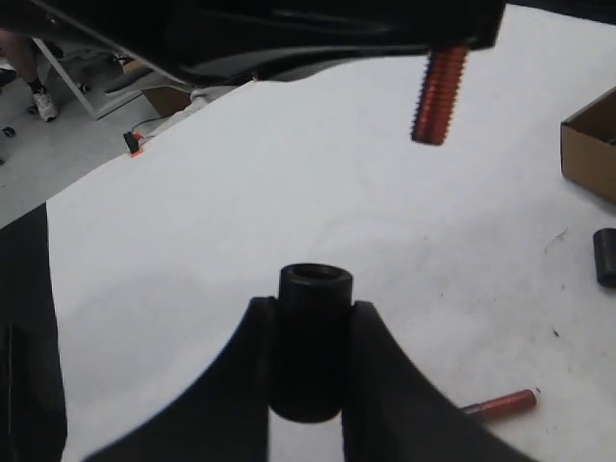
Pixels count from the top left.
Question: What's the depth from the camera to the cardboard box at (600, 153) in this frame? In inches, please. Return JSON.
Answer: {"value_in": 12.4}

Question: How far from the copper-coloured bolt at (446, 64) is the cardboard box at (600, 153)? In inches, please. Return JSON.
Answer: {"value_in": 10.2}

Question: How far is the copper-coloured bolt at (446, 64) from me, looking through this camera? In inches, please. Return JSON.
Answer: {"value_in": 4.3}

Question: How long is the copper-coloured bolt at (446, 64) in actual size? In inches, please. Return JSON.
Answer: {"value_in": 0.9}

